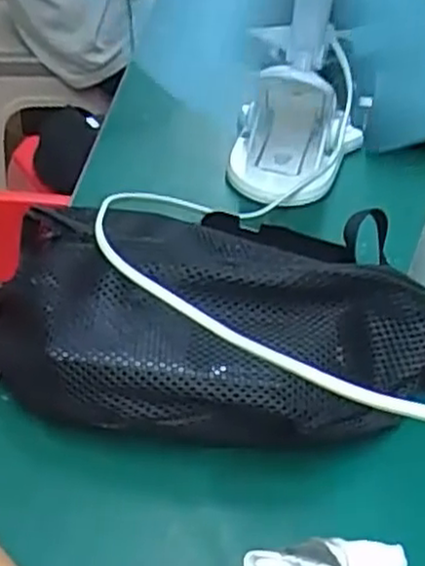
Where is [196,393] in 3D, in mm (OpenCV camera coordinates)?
(-8, 55, 358)

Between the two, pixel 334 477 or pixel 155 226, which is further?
pixel 155 226

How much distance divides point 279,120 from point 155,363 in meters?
0.301

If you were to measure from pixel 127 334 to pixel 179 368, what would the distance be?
0.106 ft

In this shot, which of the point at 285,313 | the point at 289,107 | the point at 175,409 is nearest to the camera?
the point at 175,409

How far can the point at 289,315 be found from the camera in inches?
15.88

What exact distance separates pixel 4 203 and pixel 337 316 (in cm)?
53.6

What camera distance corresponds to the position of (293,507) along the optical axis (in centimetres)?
36.7

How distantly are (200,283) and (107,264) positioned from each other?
5.0 cm

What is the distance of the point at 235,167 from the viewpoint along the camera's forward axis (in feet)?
1.961

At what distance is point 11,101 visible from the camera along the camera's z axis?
128.0 centimetres

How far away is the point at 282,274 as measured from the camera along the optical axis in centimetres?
38.6

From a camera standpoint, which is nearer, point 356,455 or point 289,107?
point 356,455

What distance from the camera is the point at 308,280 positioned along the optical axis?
0.387 m

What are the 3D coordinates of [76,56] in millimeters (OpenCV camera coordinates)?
(-220, -359, 1257)

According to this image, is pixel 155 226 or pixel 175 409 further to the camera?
pixel 155 226

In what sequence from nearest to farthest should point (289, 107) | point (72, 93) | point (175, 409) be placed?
1. point (175, 409)
2. point (289, 107)
3. point (72, 93)

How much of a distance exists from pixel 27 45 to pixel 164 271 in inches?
39.38

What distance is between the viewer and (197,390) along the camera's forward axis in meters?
0.357

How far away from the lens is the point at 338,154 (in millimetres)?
609

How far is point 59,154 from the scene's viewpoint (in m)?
1.197

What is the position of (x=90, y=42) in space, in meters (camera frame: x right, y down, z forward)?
(-0.192, -0.369, 1.222)

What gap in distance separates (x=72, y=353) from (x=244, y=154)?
0.946ft
